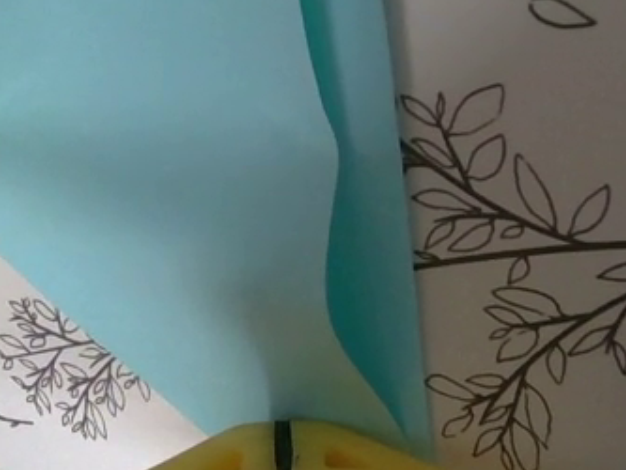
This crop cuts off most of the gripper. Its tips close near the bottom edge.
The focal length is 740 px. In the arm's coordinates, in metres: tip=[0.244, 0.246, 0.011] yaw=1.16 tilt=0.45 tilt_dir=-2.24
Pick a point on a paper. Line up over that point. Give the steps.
Paper: at (138, 106)
Going straight down, the gripper lands at: (288, 452)
Error right in the image ≈ -0.017 m
Error up in the image ≈ 0.045 m
Image right, in the arm's axes = (cos(yaw), sin(yaw)) = (cos(1.16), sin(1.16)) = (0.399, 0.917)
Image up, in the arm's axes = (-sin(yaw), cos(yaw)) = (-0.917, 0.399)
Move = error right × image right + error up × image up = -0.017 × (0.399, 0.917) + 0.045 × (-0.917, 0.399) = (-0.048, 0.002) m
Goal = tip + move = (0.244, 0.246) + (-0.048, 0.002) = (0.196, 0.248) m
Length of the move = √((-0.048)² + 0.002²) = 0.048 m
Lined up already (within 0.02 m)? 0.048 ≥ 0.02, so no
